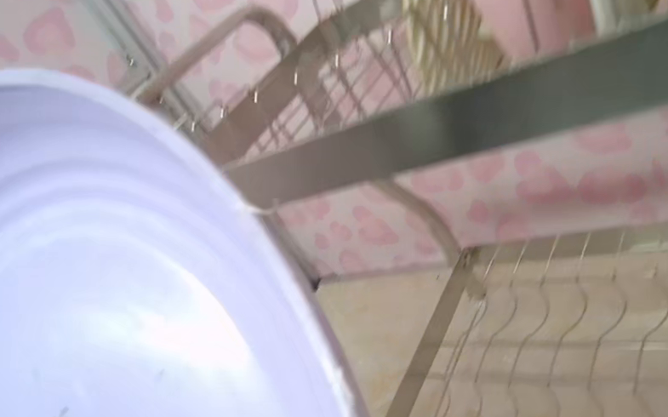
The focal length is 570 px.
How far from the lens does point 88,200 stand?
0.454ft

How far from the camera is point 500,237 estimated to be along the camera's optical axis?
29.66 inches

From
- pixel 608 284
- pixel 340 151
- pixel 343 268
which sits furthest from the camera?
pixel 343 268

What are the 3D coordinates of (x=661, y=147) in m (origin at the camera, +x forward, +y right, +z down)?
(0.573, 0.346, -0.059)

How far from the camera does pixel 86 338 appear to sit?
142 millimetres

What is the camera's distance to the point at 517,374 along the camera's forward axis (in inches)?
22.33

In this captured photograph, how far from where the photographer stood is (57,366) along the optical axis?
146mm

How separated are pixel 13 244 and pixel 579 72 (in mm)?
178

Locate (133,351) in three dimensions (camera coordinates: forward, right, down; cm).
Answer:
(13.5, -4.5, 3.1)

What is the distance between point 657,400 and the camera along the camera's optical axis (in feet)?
1.492

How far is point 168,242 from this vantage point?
0.129 m

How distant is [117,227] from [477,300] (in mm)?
610

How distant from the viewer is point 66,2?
822mm

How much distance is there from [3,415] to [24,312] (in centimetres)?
2.6

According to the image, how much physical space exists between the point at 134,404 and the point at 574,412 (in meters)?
0.467

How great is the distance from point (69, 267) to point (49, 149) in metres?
0.026

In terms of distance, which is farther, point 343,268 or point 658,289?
point 343,268

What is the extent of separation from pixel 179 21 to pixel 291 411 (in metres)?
0.779

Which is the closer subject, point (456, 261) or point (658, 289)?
point (658, 289)

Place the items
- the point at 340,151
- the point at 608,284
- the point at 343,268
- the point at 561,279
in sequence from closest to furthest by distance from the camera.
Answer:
the point at 340,151 < the point at 608,284 < the point at 561,279 < the point at 343,268

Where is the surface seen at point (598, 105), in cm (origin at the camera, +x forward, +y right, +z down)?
(19.8, 9.5, -3.4)

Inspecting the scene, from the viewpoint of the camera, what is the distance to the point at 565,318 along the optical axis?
58.4cm
